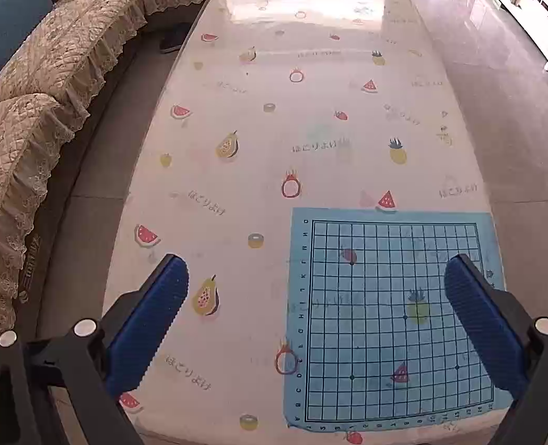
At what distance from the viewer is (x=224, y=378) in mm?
436

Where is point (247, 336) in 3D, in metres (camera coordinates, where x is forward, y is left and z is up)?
(0.459, 0.042, -0.169)

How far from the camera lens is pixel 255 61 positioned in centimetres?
70.5

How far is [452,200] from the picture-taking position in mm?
511

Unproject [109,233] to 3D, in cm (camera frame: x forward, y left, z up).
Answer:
(106.1, 59.6, -5.7)

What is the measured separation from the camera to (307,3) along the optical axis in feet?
2.67

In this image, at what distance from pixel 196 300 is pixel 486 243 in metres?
0.49

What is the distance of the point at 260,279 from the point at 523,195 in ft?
3.56

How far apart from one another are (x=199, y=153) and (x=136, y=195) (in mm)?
149

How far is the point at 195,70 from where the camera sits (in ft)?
2.34

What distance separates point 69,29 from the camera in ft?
3.19

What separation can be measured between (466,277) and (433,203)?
0.48 m

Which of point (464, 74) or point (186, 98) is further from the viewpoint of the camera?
point (464, 74)

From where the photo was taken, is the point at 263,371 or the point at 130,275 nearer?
the point at 263,371

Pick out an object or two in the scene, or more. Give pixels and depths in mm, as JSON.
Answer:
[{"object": "fruit-print cover", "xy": [315, 98], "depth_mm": 636}]

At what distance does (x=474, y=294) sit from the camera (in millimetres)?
84

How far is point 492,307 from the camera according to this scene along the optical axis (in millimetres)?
75
